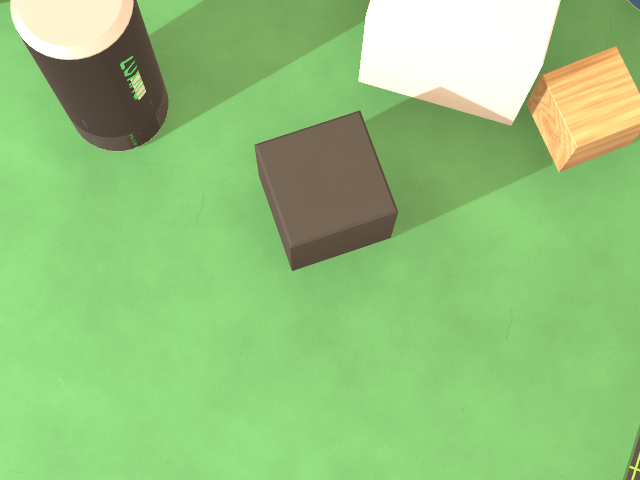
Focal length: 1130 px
Input: From the camera, how far is the can at (97, 67) (mm)?
Output: 495 mm.
Input: Now find how far the can at (97, 67) is from the block at (586, 108). [mm]
Output: 245 mm.
Input: Say whether the spot at pixel (347, 193) is located less than 200 mm from the camera that shot this. Write 1 for yes and 0 for no.
Output: 0
Input: What distance is the block at (586, 108) from the camera at (mm)?
Output: 571 mm.
Input: how far the spot at pixel (208, 186) from the spot at pixel (347, 193)
[mm]
Output: 93 mm.
